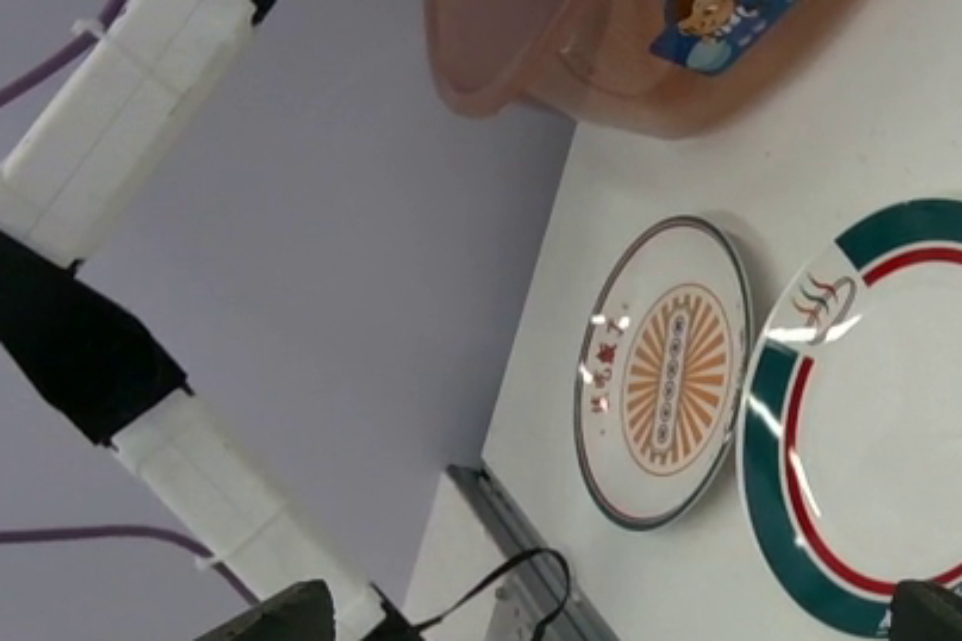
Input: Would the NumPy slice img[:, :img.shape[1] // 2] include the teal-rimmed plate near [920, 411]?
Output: No.
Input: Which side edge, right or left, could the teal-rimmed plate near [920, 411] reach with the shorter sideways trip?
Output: Right.
